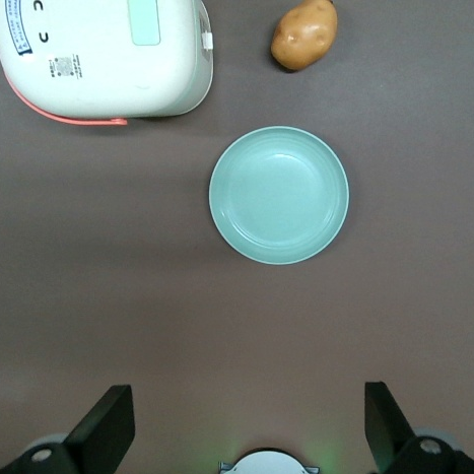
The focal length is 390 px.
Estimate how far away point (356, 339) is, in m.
0.647
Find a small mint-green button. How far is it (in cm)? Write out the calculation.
Position in the image: (145, 22)
Edges: (129, 23), (158, 21)
Apparent size = √((158 − 129)² + (23 − 21)²) = 29 px
Physical size ≈ 2.6 cm
Depth = focal length × physical size / apparent size = 390 × 2.6 / 29 = 35.0 cm
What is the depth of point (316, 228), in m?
0.584
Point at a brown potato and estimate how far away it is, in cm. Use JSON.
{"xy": [306, 32], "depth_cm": 46.8}
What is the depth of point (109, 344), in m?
0.654
